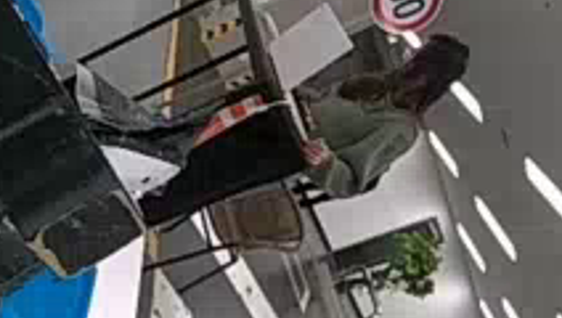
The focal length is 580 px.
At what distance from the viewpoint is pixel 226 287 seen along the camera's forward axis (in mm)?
3873

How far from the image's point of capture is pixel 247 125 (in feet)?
6.869

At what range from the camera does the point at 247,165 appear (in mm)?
2012

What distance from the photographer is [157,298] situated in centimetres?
267.3

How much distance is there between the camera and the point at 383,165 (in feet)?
6.886

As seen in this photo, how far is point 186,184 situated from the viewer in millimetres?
1988

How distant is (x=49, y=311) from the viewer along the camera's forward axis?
41.6cm

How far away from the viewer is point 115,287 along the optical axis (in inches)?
25.48
